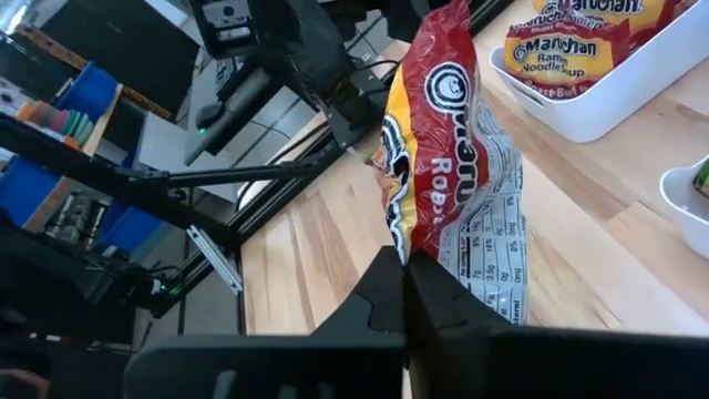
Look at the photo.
(1) what is distance of the point at <562, 135> to the camera
I need it in m. Use a full sentence.
Solution: Seen from the camera, the point at <562, 135> lies at a depth of 0.408 metres.
(2) camera to the point at <332, 248> distance pls
I need it in m. Use a full sentence.
Solution: Seen from the camera, the point at <332, 248> lies at a depth of 0.564 metres.
(3) Length of the straight line joining the point at <576, 252> and the point at <653, 211> in m? Reply in plain English.
Solution: Straight-line distance, the point at <576, 252> to the point at <653, 211>: 0.072 metres.
(4) Less than 0.2 metres between the lens and the point at <113, 182>? (Y/N)
Solution: N
